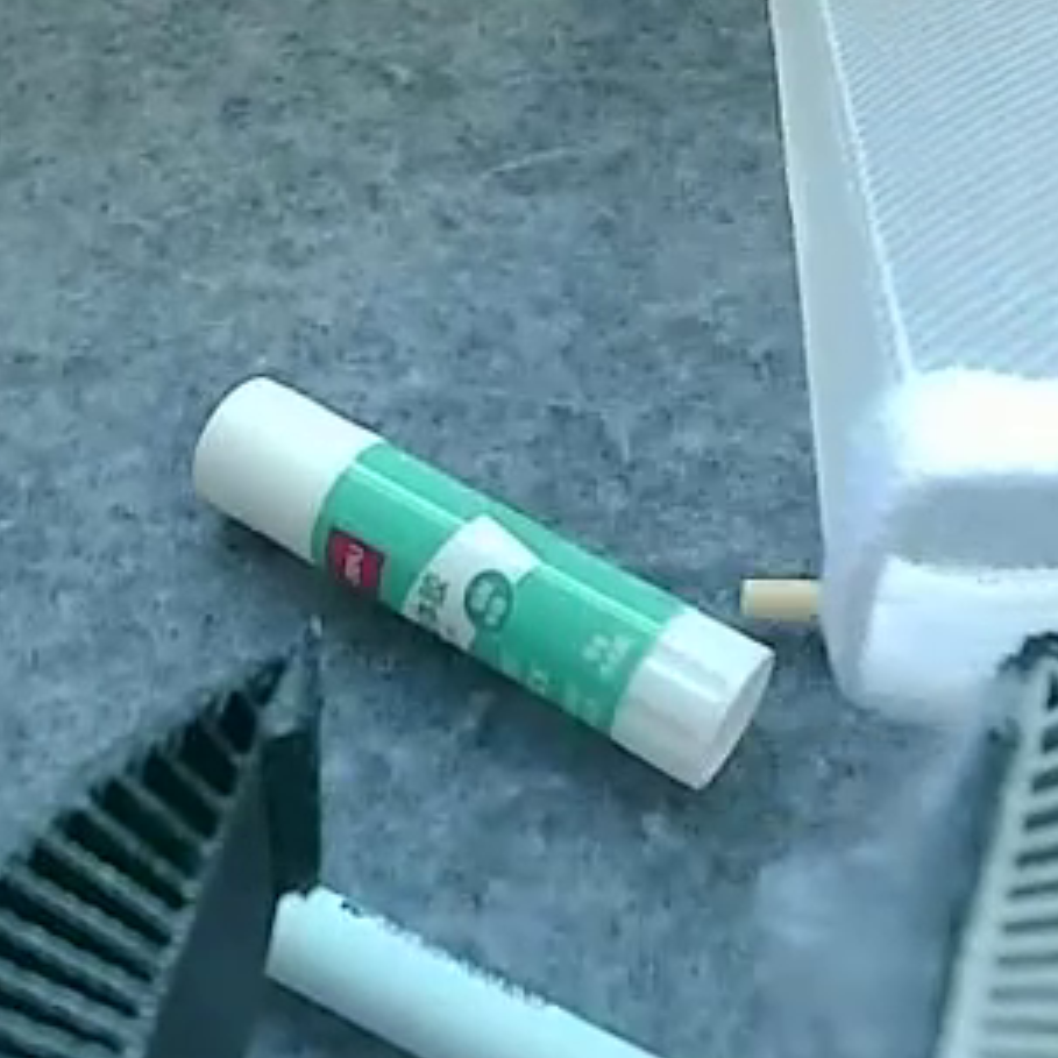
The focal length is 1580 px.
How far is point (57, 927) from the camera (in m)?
0.098
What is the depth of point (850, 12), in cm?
27.4
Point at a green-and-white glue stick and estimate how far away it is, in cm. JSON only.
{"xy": [668, 682], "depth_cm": 19.0}
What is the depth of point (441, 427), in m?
0.238
